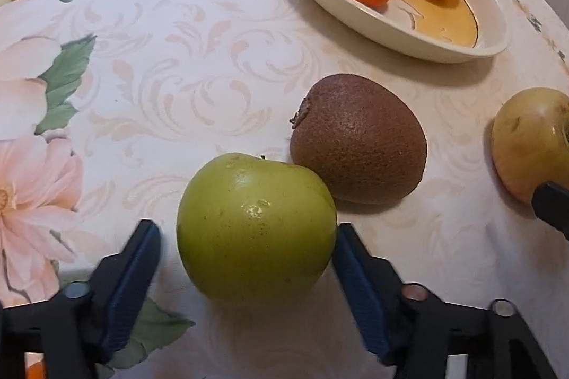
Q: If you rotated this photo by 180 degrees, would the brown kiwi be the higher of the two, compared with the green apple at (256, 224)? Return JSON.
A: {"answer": "no"}
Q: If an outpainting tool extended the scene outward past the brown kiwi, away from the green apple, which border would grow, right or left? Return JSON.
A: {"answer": "right"}
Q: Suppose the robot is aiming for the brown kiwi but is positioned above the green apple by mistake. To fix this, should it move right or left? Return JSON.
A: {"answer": "right"}
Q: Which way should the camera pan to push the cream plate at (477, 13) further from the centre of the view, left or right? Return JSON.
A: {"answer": "left"}
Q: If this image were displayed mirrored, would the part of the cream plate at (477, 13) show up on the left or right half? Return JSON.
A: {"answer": "left"}
